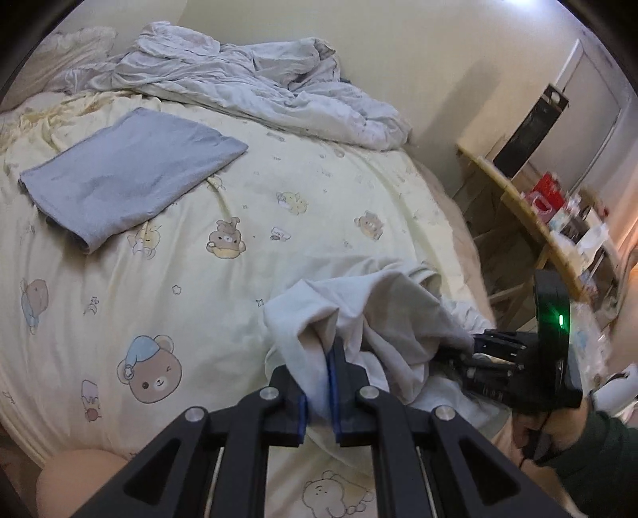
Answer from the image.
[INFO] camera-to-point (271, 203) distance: 0.346 m
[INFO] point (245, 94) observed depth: 0.543 m
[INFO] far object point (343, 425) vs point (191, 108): point (191, 108)
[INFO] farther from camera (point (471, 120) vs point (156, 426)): point (471, 120)
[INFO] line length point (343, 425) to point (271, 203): 0.329 m
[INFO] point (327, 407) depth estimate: 0.088 m
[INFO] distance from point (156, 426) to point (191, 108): 0.729 m
